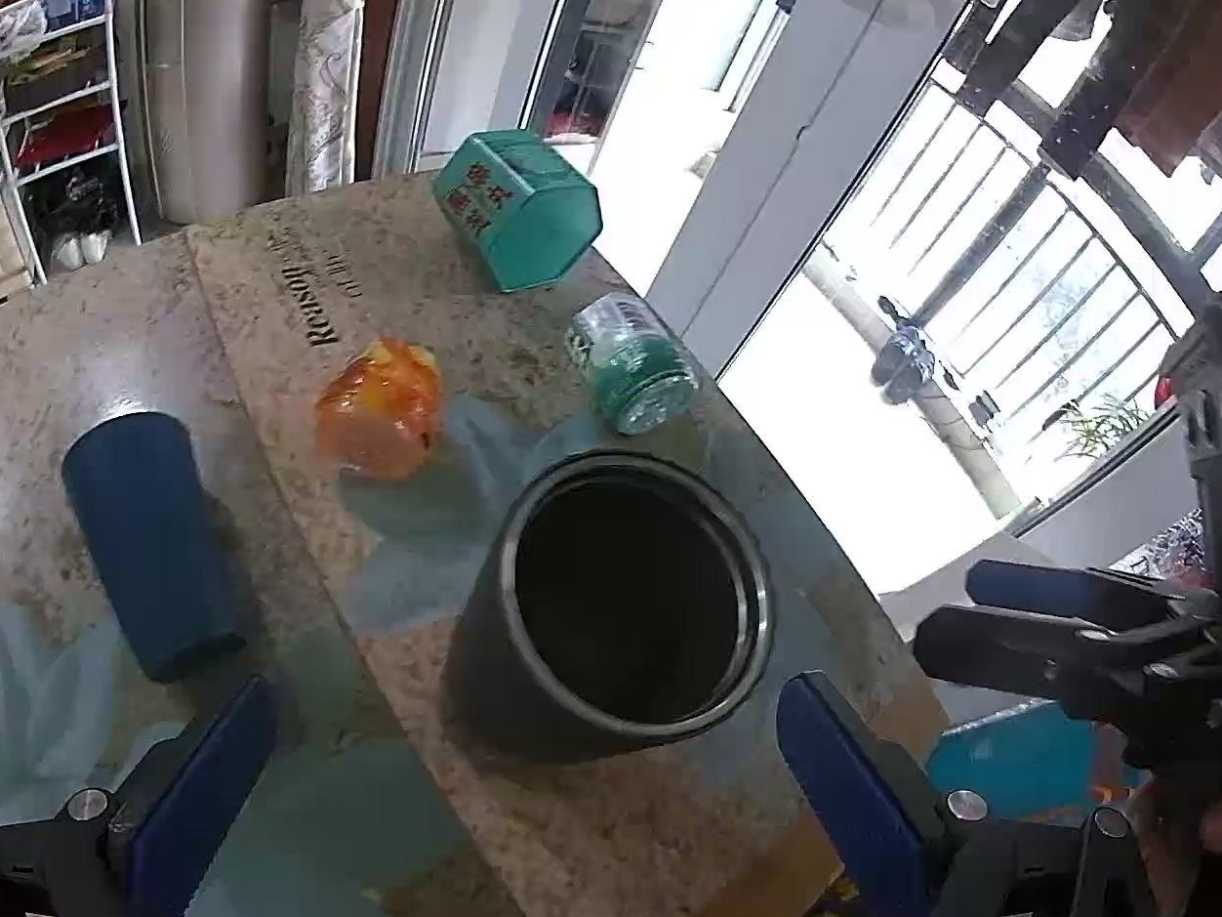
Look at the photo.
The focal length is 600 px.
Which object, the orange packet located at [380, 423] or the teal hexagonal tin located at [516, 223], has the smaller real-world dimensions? orange packet
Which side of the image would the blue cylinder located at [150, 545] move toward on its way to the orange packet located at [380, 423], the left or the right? right
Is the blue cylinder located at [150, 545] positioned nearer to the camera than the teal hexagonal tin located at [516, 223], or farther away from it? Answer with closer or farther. closer
